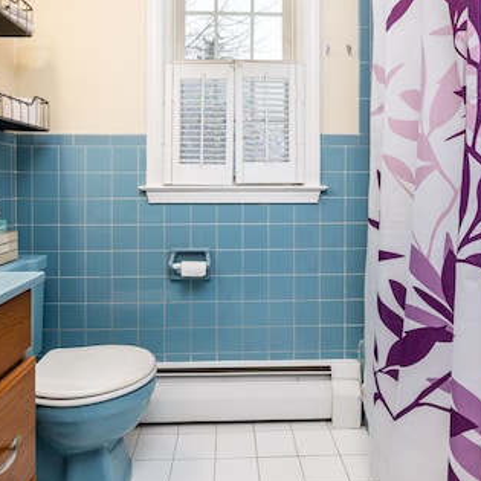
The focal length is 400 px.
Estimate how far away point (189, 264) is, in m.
1.67
